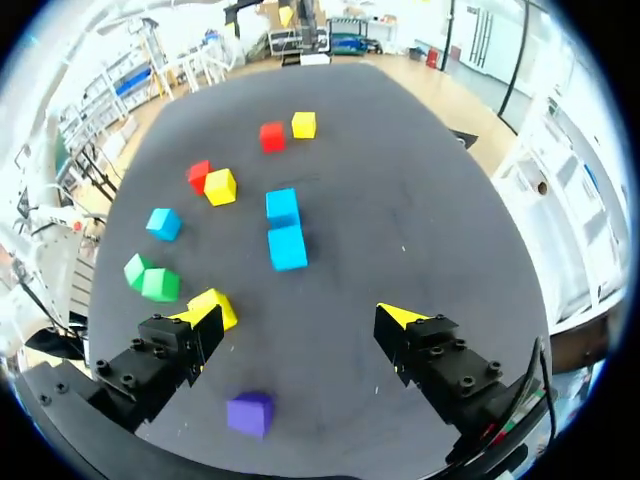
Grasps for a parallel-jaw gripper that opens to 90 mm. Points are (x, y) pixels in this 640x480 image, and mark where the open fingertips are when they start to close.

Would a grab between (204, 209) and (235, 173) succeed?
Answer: Yes

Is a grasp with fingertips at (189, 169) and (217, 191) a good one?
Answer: No

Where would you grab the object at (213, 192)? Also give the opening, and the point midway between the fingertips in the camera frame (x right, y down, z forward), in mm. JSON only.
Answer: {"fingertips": [[196, 198], [219, 167]], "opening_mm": 57, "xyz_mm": [-132, -68, 260]}

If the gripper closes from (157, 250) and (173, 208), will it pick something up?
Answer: Yes

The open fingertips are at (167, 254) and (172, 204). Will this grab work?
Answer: Yes

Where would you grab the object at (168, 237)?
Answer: [[155, 244], [181, 213]]

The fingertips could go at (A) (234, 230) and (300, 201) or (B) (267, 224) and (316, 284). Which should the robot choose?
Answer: B

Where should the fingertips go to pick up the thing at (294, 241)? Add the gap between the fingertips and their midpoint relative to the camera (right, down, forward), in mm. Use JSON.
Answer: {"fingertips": [[263, 258], [316, 246]], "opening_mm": 53, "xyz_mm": [-15, 20, 204]}

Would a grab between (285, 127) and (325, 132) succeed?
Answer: Yes

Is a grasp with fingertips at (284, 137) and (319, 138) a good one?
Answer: No

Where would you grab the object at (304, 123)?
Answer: [[288, 129], [322, 129]]

